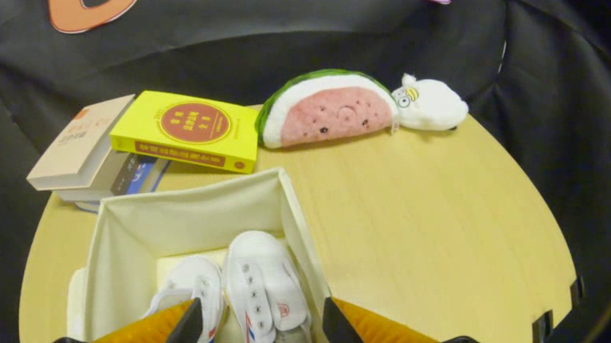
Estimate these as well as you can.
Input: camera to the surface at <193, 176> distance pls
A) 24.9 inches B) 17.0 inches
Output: B
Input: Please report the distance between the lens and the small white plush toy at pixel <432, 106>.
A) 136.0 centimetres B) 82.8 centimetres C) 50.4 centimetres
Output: C
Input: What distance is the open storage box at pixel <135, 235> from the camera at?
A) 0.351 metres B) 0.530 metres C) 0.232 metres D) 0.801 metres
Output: C
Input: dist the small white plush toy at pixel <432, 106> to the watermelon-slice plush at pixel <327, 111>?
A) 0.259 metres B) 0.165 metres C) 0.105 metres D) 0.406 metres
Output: A
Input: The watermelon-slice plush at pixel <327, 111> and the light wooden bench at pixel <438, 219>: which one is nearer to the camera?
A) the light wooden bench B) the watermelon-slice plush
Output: A
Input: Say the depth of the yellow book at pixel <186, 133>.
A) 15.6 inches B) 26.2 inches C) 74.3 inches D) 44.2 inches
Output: A
